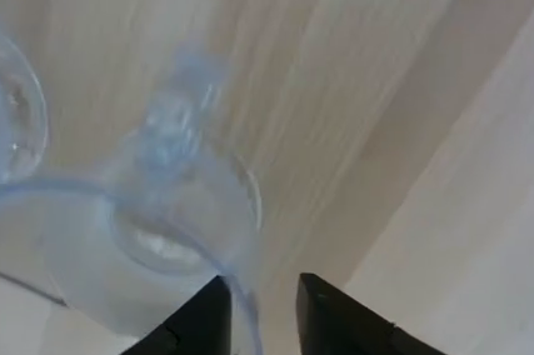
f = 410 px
Determine the axial distance between the fingertips and the shelf board seen at x=239, y=69. In centimetres, please. Leave out the unit. 4.9
How far is the shelf board seen at x=239, y=69 displaced vertically from the end effector's aim, in the end effector frame? In centimetres, please. Leave out the unit. Count up as positive. 5.8
How much left-right adjustment before the fingers are lined up with the shelf board seen at x=239, y=69? In centimetres, please. Leave out the unit. Count right as positive. -0.7
